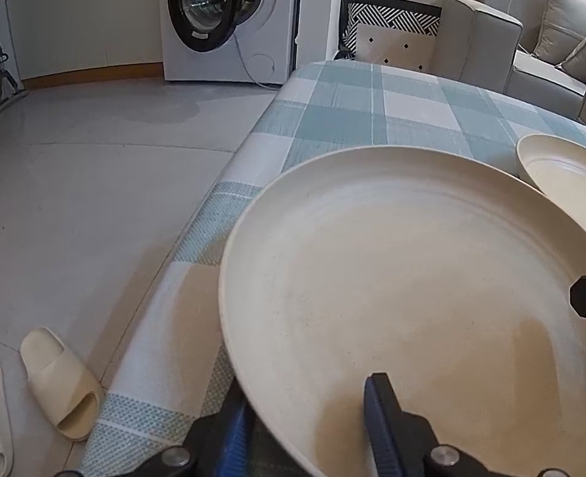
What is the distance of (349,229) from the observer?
7.30 inches

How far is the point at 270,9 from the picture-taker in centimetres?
134.2

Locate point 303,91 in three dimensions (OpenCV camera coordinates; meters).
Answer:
(0.009, -0.152, 0.367)

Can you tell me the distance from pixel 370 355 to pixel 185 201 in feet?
2.993

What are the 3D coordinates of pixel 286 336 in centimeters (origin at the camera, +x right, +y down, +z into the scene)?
(-0.3, 3.7, 14.0)

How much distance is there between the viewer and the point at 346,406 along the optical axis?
0.122 meters

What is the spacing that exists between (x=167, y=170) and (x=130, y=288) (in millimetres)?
469

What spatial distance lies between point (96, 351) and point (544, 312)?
28.24 inches

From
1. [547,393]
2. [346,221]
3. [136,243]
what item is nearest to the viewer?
[547,393]

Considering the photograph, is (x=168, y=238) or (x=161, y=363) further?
(x=168, y=238)

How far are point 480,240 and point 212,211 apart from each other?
153 millimetres

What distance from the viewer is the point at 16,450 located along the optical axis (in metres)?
0.455

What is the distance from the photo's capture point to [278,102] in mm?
341

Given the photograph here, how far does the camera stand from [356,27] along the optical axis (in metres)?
1.783

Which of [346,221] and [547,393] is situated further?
[346,221]

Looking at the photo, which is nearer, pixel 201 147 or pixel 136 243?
pixel 136 243

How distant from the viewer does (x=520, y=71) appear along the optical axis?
1.084 meters

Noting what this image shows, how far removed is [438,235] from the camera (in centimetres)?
19.0

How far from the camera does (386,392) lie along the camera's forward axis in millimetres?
103

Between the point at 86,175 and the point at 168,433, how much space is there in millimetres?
1185

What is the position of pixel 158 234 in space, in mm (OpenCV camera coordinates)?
(-328, -16, 881)

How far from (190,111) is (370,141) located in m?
1.297

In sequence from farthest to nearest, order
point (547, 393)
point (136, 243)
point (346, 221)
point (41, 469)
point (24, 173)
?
point (24, 173) → point (136, 243) → point (41, 469) → point (346, 221) → point (547, 393)
